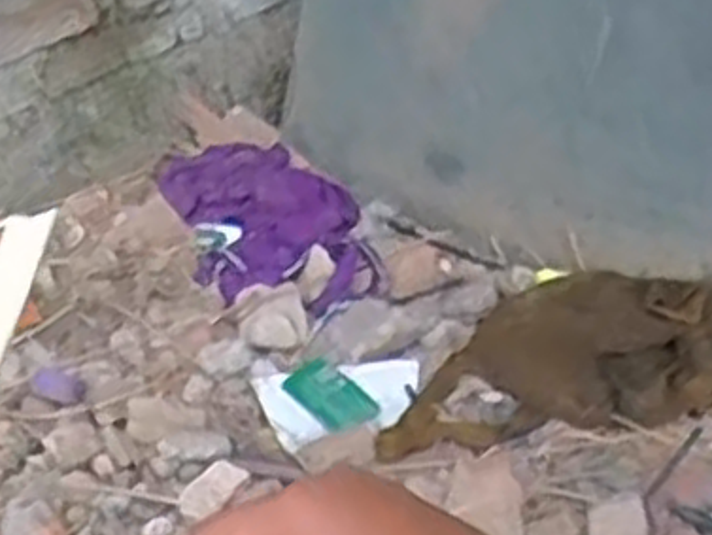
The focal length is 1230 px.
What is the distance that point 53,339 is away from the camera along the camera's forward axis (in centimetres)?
128.9

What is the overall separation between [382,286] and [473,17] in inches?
11.98

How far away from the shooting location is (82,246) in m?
1.432

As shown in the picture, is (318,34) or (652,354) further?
(318,34)

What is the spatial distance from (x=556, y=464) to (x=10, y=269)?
731 millimetres

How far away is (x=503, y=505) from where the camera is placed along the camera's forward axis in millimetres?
1073

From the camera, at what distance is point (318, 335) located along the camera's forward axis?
1.289 meters

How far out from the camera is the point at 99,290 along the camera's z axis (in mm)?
1357

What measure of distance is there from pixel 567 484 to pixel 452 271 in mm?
359

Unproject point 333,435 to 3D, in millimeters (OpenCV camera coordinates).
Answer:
(-21, 155, 1139)

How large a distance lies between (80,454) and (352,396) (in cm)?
26.7

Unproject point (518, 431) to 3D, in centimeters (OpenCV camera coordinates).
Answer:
(15.0, 15.2, 115.5)

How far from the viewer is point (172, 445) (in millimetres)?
1127

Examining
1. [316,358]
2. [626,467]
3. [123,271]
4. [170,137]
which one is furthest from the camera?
[170,137]

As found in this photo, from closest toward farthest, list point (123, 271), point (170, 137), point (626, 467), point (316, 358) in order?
point (626, 467) → point (316, 358) → point (123, 271) → point (170, 137)

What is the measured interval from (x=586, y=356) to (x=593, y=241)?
146 mm

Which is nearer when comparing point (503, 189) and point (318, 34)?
point (503, 189)

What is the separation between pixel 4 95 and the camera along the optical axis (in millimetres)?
1424

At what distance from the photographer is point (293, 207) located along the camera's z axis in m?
1.440

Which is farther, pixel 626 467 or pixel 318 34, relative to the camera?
pixel 318 34

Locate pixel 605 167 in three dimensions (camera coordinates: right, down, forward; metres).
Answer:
(0.253, -0.102, 1.265)

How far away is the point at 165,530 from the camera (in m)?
1.070

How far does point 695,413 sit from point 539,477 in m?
0.163
